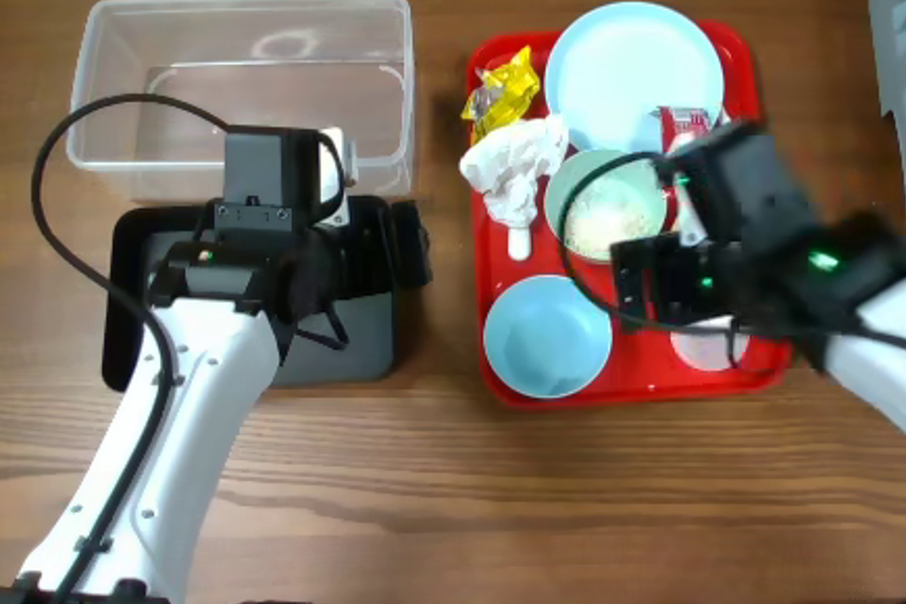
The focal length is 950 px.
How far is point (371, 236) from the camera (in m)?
0.723
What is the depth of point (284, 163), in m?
0.608
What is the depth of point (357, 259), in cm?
72.3
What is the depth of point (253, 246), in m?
0.567
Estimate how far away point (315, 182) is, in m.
0.640
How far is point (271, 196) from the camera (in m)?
0.601
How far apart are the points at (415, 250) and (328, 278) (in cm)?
8.8
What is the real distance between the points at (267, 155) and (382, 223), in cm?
13.8
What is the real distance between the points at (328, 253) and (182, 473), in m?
0.244
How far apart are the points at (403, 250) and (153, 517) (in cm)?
34.0
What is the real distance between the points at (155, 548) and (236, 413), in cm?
10.8
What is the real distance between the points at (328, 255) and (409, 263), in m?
0.083
